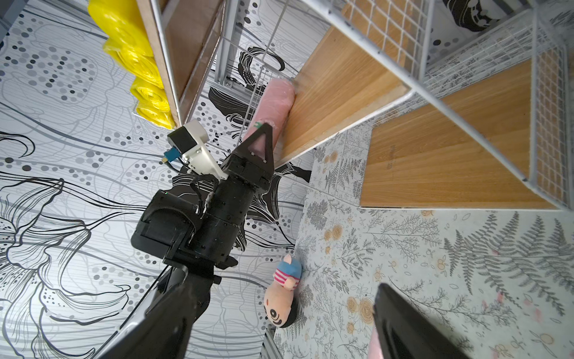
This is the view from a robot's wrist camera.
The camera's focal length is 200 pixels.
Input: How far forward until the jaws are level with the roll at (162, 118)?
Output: around 243 mm
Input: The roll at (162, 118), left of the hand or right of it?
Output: left
